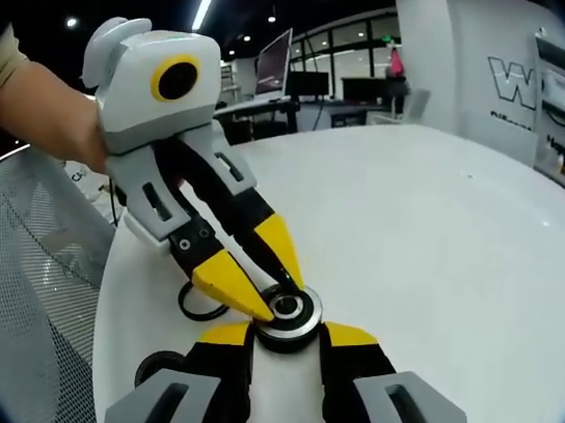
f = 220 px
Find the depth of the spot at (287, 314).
Roughly 114 millimeters
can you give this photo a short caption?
two grippers working on a round metal part at a white table
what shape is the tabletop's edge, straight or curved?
curved
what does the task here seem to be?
putting together or taking apart a small round part
